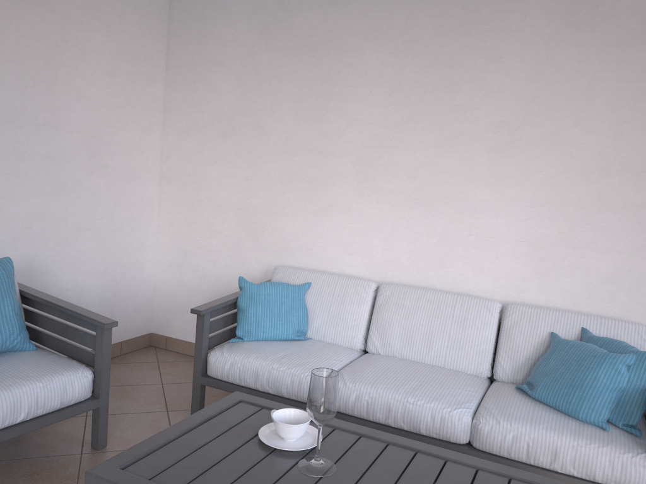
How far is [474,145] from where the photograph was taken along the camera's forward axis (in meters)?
3.01

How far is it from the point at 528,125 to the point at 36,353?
2624 mm

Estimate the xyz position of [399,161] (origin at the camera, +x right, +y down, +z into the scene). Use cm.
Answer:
(43, -46, 320)

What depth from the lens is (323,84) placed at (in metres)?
3.37

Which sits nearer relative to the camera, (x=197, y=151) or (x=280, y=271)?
(x=280, y=271)

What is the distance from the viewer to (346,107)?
331cm

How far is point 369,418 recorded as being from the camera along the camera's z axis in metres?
2.49

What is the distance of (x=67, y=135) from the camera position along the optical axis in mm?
3211

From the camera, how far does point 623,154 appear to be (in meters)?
2.72

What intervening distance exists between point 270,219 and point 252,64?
3.27 ft

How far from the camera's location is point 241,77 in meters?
3.61

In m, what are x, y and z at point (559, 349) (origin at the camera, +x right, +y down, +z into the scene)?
(1.06, 0.48, 2.51)

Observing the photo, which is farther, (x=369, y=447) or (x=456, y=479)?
(x=369, y=447)

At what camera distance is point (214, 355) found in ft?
9.34

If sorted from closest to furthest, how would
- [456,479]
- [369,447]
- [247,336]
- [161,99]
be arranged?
[456,479] → [369,447] → [247,336] → [161,99]

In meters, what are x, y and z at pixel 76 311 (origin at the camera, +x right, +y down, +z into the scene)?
(-1.12, 0.31, 2.55)

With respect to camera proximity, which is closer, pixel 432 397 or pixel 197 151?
pixel 432 397

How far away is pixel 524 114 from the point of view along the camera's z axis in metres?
2.90

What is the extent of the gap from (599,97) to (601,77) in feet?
0.32

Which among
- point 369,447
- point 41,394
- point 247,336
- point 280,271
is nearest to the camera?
point 369,447

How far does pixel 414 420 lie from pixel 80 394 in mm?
1437

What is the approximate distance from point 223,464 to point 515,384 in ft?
5.35

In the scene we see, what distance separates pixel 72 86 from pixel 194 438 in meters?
2.35
